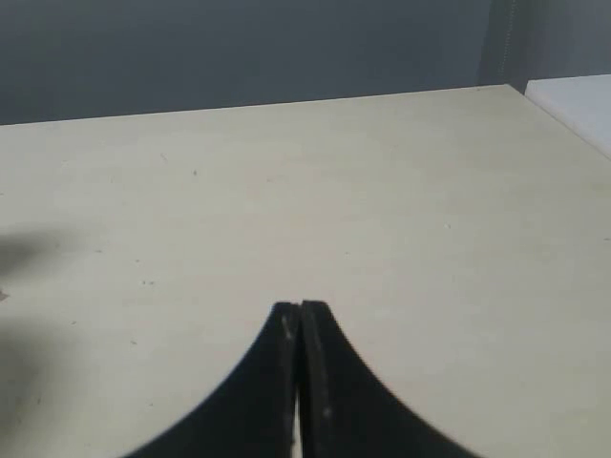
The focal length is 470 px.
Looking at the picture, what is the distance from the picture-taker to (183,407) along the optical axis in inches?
11.53

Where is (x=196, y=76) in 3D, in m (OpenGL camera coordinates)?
(-0.201, 0.246, -0.878)

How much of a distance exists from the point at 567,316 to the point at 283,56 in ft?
2.293

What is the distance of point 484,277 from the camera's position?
0.372m

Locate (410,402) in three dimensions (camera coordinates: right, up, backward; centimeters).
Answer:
(6.5, -11.7, -28.9)

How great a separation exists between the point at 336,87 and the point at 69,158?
0.544 metres

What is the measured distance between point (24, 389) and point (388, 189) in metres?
0.348

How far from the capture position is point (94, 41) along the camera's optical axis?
0.816 m

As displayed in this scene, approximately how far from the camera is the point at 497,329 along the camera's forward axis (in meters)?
0.330

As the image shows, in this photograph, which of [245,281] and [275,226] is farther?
[275,226]

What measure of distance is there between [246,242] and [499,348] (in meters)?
0.220

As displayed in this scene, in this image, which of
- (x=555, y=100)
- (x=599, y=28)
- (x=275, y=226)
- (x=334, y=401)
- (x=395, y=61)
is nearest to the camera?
(x=334, y=401)

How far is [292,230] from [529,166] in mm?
268

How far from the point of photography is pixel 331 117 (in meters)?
0.631

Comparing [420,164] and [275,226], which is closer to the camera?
[275,226]

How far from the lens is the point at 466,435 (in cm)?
27.0

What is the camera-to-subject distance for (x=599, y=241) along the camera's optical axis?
1.313 ft

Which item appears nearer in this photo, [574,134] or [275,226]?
[275,226]

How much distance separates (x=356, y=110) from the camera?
0.648 meters

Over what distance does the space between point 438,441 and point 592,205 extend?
45.6cm

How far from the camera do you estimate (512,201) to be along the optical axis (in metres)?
0.453

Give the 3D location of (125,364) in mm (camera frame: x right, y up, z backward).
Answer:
(-121, -105, -322)

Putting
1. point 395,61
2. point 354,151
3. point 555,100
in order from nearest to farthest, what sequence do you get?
point 354,151
point 555,100
point 395,61
